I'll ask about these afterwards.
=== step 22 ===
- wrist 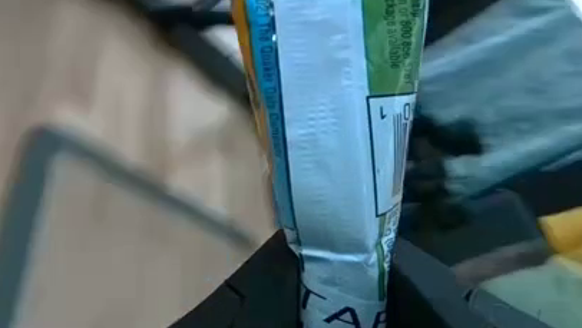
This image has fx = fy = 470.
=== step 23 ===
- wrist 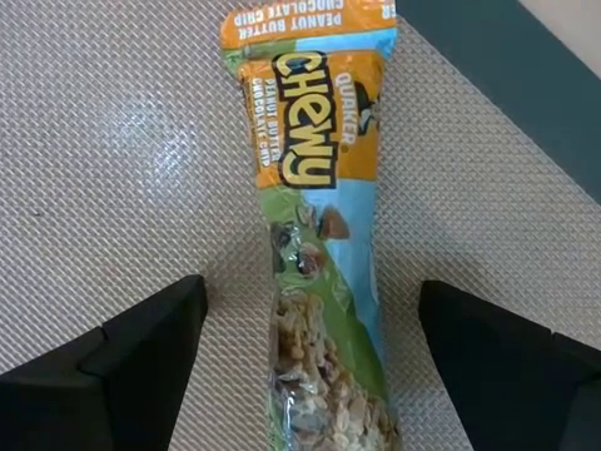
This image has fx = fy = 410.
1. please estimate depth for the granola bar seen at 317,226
9.6cm
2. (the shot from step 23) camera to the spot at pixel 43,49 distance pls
11.4cm
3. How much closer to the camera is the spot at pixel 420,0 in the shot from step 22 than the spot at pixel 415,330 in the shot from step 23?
4.9cm
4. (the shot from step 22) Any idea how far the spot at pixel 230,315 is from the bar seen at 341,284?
2.4cm
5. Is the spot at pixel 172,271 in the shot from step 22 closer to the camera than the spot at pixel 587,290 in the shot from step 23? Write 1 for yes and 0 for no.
0
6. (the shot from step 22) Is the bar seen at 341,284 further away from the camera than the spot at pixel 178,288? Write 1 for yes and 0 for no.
0
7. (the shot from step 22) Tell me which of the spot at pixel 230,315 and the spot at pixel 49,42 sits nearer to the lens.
the spot at pixel 230,315
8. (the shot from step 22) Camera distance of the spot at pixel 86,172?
40.2cm
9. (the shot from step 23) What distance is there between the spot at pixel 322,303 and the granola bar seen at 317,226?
1.8cm
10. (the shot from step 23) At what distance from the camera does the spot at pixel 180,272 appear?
11.8cm
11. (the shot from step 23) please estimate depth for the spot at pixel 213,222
11.8cm
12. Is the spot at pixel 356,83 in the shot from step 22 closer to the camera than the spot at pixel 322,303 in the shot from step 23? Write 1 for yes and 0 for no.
1
